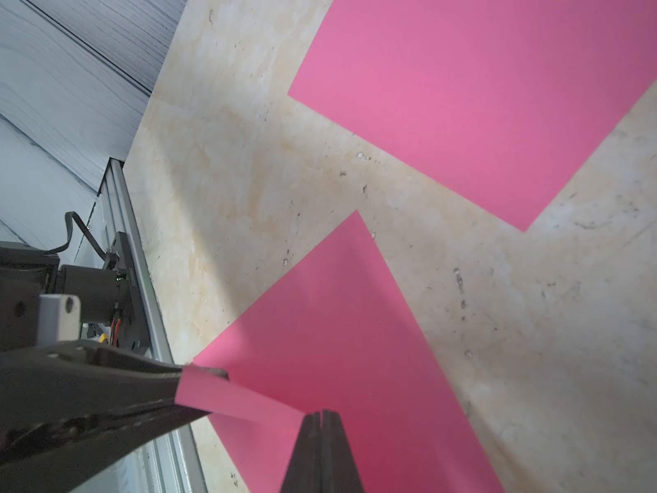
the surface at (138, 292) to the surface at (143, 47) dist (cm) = 38.6
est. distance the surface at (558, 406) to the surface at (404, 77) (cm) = 15.0
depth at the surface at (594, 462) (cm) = 8.3
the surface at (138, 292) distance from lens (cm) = 31.9
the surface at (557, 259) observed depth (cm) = 9.8
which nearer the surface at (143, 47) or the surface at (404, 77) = surface at (404, 77)
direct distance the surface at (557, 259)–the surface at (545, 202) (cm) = 2.0
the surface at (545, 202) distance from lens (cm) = 10.3
